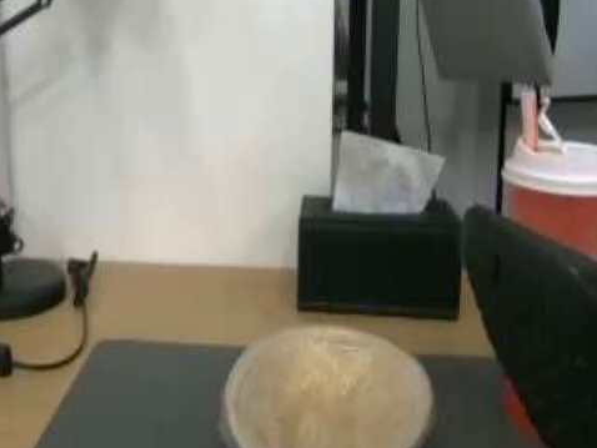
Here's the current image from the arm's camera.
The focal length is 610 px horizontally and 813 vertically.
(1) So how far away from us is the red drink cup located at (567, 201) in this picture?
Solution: 53 cm
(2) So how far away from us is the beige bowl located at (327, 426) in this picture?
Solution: 53 cm
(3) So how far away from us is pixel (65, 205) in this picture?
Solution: 96 cm
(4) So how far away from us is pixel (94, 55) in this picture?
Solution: 93 cm
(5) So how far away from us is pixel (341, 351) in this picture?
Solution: 56 cm
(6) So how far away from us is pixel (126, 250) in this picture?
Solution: 97 cm
